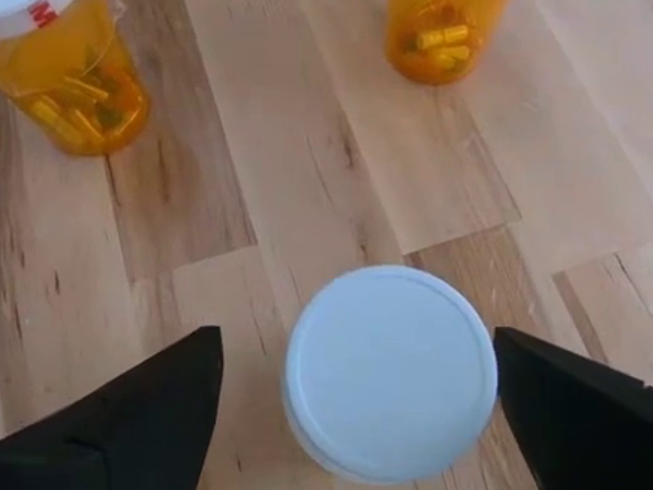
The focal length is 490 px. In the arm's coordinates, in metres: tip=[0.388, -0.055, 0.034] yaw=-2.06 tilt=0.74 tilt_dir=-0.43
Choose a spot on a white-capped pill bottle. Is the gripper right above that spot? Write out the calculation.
White-capped pill bottle: at (390, 372)
Where the gripper would land: (365, 344)
Offset right in the picture ≈ 0.003 m
Offset up in the picture ≈ -0.011 m
Picture right, in the arm's axes = (cos(yaw), sin(yaw)) = (cos(-2.06), sin(-2.06)) = (-0.470, -0.883)
Picture up, in the arm's axes = (-sin(yaw), cos(yaw)) = (0.883, -0.470)
Move = offset right × picture right + offset up × picture up = 0.003 × (-0.470, -0.883) + (-0.011) × (0.883, -0.470) = (-0.011, 0.003) m
New position = tip + move = (0.388, -0.055) + (-0.011, 0.003) = (0.377, -0.052) m
Length of the move = √((-0.011)² + 0.003²) = 0.011 m
Lined up (within 0.02 m)? 0.011 < 0.02, so yes
